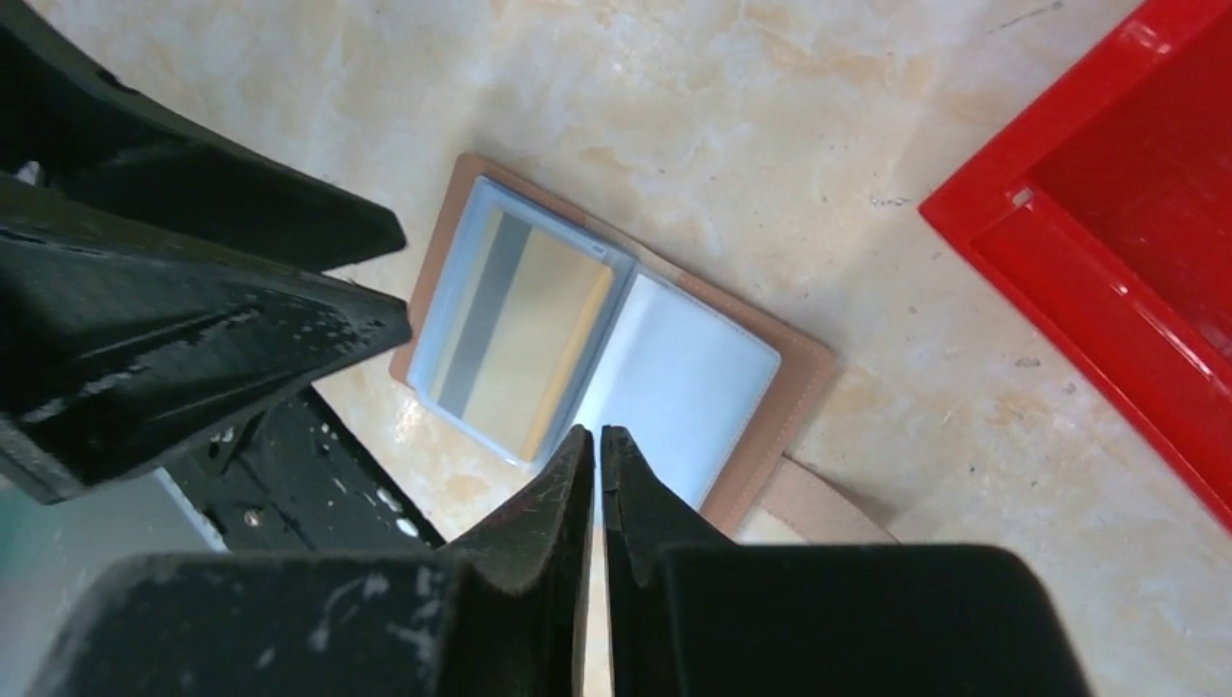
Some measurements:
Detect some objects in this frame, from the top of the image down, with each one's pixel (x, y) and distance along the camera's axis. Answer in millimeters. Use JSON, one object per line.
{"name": "red plastic tray", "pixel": [1103, 211], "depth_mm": 166}
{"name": "brown wallet", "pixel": [807, 368], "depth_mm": 208}

